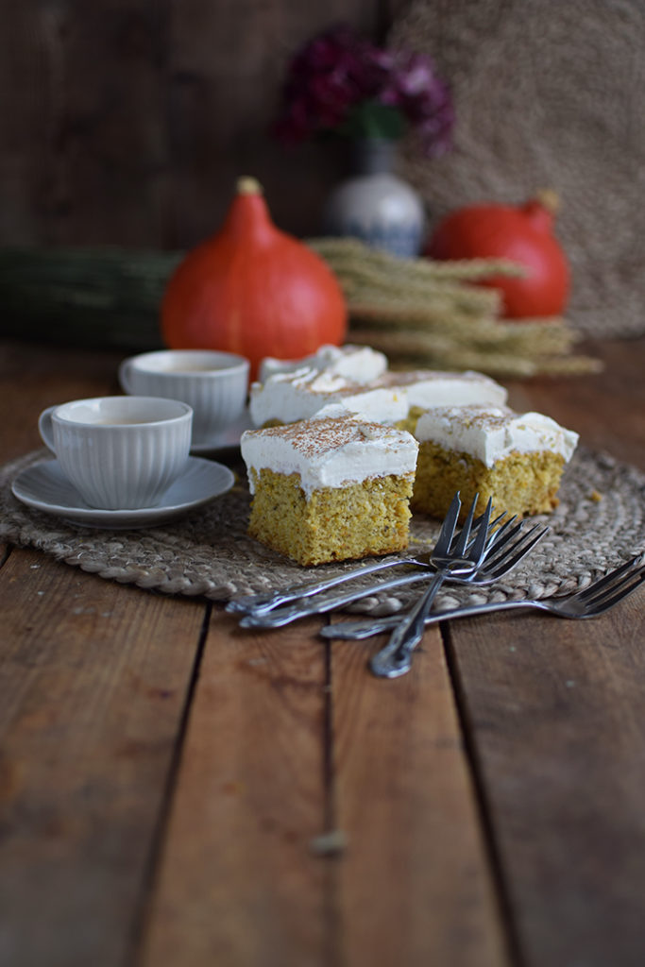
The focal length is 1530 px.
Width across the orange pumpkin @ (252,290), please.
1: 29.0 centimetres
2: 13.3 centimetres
2: 13.3 centimetres
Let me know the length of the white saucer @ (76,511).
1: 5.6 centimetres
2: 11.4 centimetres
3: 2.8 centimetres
2: 11.4 centimetres
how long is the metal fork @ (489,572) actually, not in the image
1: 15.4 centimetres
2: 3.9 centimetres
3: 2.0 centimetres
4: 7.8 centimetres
1: 15.4 centimetres
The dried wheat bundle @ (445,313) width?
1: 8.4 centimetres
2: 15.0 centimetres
1: 8.4 centimetres
